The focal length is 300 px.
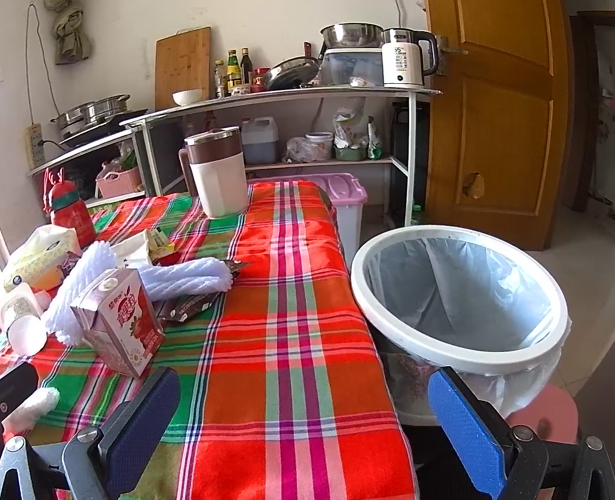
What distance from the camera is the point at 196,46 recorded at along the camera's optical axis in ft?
3.765

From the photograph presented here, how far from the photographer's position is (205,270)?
0.811 feet

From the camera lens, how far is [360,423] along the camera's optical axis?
0.156 m

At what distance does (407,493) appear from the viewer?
0.371ft

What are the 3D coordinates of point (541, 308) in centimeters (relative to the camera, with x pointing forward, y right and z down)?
(25.4, 26.0, 5.6)

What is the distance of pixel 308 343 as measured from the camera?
0.714 feet

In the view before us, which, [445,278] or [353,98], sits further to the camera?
[353,98]

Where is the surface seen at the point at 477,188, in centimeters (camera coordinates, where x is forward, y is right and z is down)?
(117.7, 75.7, -29.7)

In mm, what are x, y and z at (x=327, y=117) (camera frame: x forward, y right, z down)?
(1371, 97, -655)

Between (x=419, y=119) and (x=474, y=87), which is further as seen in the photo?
(x=419, y=119)

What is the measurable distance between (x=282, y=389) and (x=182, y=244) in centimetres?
27.3

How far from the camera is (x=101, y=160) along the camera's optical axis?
1.119m

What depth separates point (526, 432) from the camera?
0.186 feet

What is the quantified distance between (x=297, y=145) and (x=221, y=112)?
0.404 m

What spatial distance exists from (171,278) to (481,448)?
10.33 inches

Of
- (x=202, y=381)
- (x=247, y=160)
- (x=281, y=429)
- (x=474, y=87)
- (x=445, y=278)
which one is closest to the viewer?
(x=281, y=429)

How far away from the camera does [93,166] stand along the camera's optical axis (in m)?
1.124

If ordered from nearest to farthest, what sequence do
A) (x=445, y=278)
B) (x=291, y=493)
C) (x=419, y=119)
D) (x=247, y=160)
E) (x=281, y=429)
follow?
(x=291, y=493) → (x=281, y=429) → (x=445, y=278) → (x=419, y=119) → (x=247, y=160)

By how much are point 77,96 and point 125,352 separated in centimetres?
186.8

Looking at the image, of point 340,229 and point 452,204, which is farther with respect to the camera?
point 452,204

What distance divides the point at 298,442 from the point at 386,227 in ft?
4.721

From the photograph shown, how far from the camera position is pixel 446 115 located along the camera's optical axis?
1.046 metres

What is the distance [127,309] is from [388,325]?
0.197 metres
